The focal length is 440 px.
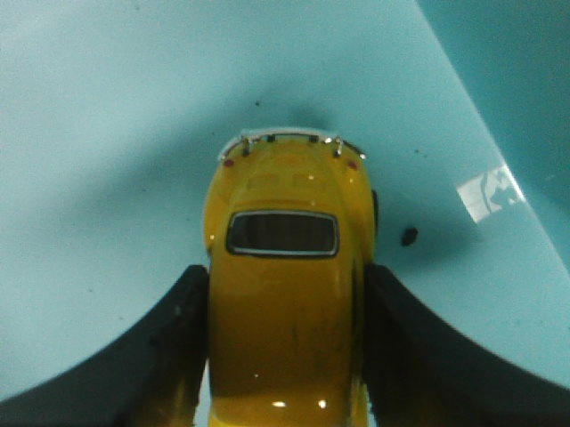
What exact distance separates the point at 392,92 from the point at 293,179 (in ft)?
0.208

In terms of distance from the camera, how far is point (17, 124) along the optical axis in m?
0.158

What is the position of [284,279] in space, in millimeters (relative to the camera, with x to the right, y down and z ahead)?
(0, 18, 96)

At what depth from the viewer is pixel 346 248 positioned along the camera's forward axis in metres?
0.101

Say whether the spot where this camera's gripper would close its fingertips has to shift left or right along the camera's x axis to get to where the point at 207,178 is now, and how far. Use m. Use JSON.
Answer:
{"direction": "left", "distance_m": 0.028}

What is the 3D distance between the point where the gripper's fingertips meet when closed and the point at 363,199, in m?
0.039

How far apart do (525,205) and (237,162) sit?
4.03 inches

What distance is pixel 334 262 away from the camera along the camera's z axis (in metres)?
0.098

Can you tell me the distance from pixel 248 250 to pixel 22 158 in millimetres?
108

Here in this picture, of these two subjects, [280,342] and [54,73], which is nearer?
[280,342]

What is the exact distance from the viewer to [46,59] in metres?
0.156

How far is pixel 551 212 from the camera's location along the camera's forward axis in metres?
0.148

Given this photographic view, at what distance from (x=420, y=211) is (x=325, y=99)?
5.1 cm

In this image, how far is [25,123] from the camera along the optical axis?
0.519ft

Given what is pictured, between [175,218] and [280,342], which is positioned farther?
[175,218]

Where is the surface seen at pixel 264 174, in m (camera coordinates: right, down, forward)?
(-0.005, -0.005, 0.108)

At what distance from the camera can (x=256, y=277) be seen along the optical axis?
0.097 m

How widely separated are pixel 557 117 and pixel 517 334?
0.078m

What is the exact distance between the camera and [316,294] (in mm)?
97

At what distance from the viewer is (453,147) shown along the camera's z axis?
0.151 m

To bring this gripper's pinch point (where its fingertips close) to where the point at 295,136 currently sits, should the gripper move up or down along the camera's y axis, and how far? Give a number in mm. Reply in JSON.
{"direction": "up", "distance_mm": 49}

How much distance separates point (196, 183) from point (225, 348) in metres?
0.075

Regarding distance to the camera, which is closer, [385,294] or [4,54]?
[385,294]

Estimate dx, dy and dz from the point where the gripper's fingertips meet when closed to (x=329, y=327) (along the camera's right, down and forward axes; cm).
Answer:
(1.0, -0.4, -2.0)

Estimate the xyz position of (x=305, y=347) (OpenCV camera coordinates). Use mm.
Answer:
(4, 33, 95)
